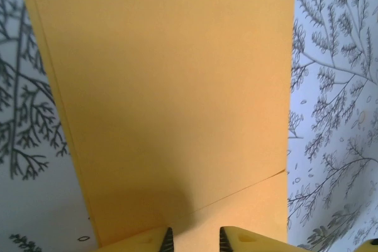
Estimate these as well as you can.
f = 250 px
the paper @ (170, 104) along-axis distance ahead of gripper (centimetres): 1.0
